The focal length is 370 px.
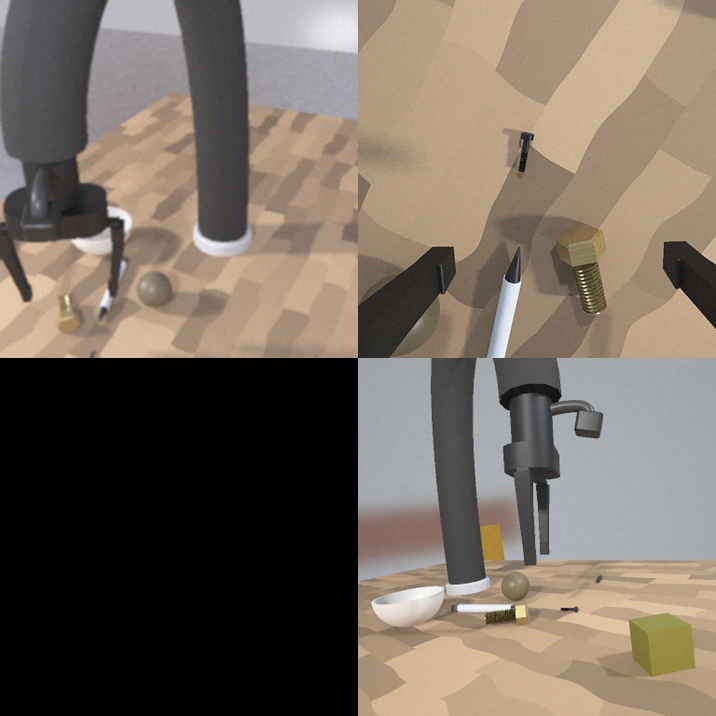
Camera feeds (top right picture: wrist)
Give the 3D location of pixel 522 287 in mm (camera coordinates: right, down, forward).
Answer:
(-9, 72, 247)

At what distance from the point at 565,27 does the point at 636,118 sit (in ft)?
0.209

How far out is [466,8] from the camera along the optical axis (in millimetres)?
199

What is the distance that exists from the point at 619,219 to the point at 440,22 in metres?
0.152

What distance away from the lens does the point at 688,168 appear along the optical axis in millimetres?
220

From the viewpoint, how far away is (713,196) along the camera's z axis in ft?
0.738

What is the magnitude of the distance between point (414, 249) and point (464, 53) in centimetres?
12.5

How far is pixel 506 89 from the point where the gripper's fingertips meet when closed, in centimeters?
10.3

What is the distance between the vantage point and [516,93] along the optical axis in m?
0.211

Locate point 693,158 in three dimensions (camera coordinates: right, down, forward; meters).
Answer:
(0.093, -0.012, 0.218)

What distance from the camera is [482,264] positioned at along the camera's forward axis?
24.3 cm

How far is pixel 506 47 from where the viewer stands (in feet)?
0.670

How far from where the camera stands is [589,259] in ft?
0.696

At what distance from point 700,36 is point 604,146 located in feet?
0.257

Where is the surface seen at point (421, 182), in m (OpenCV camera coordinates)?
(-0.069, 0.002, 0.228)

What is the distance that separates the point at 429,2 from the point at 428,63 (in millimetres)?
31

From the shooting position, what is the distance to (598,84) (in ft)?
0.683

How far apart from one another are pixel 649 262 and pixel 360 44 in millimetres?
213

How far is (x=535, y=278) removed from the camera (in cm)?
24.5
